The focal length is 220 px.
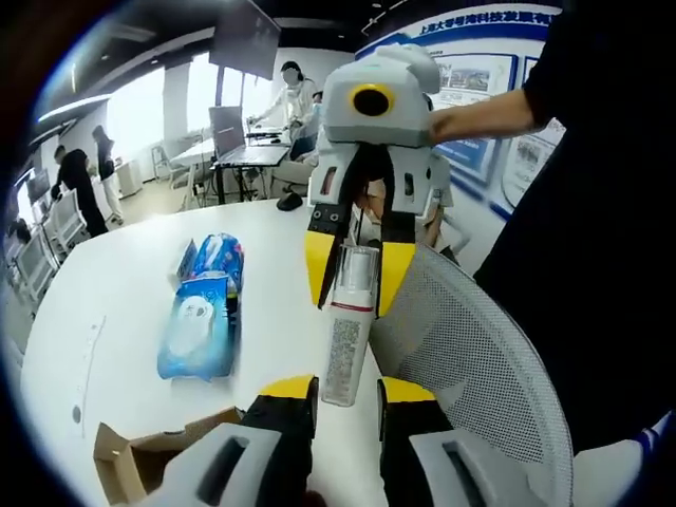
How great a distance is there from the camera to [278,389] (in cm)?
8.7

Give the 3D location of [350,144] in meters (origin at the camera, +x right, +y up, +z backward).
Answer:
(0.001, 0.100, -0.148)

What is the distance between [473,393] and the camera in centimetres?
22.0

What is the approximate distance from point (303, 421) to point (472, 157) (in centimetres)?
162.2

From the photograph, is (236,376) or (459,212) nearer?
(236,376)

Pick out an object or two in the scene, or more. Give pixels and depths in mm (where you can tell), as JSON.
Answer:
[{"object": "white bottle", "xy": [343, 343], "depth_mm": 146}, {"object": "grey mesh chair", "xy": [475, 359]}]

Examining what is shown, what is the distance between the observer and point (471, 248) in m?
1.262

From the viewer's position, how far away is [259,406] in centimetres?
7.2

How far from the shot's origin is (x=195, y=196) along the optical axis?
1844 millimetres

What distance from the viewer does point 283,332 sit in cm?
33.3

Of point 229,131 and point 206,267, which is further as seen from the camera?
point 229,131

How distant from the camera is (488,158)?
41.60 inches

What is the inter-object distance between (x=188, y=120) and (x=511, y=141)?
4.562m

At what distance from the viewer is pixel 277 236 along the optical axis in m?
0.525

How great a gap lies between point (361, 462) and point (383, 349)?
184 millimetres

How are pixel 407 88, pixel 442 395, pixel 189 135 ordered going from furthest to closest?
1. pixel 189 135
2. pixel 442 395
3. pixel 407 88

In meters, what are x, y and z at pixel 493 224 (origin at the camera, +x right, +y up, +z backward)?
(0.885, 0.309, -1.122)

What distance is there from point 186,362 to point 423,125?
1.181 feet
